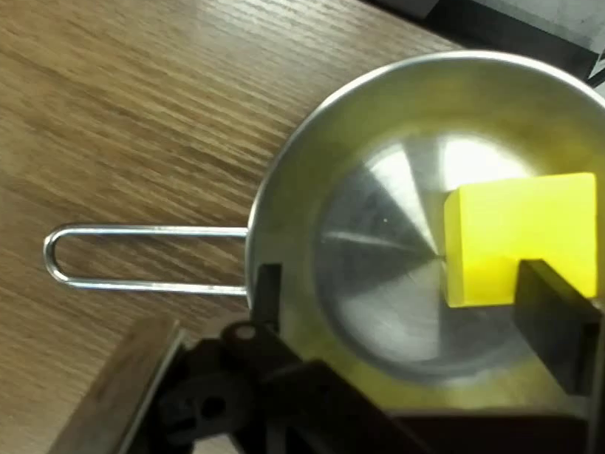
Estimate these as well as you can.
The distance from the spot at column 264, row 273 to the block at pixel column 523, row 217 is 83 millimetres.
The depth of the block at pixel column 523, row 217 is 169 millimetres.
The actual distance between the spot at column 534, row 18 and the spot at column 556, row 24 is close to 37 millimetres.
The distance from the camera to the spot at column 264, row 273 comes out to 151 millimetres.
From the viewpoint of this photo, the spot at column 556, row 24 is 858 millimetres away.
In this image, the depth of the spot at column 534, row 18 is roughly 858 millimetres.
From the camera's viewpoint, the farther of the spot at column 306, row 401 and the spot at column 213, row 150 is the spot at column 213, row 150.
